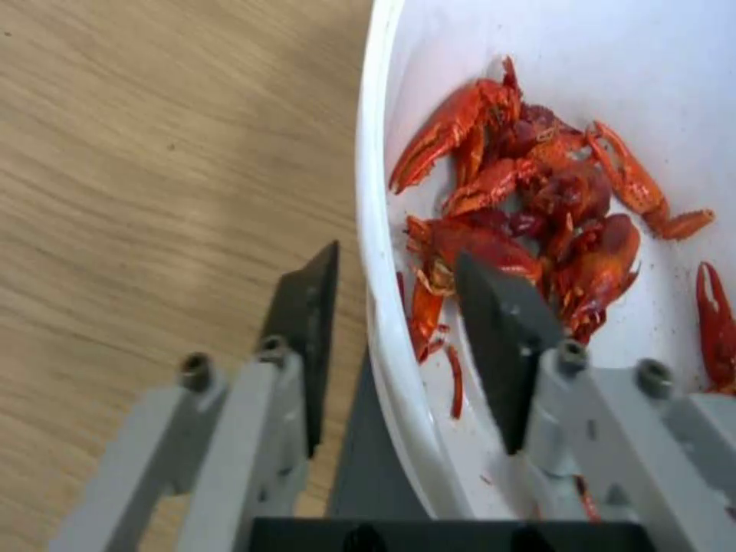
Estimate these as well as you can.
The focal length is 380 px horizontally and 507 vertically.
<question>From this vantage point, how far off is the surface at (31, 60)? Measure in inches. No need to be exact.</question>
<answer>7 inches</answer>
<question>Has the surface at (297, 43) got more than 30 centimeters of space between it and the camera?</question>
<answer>no</answer>
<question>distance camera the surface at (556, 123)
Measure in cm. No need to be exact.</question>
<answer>20 centimeters</answer>
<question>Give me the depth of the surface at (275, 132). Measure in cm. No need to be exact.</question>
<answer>21 centimeters</answer>
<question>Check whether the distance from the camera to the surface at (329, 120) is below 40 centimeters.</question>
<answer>yes</answer>
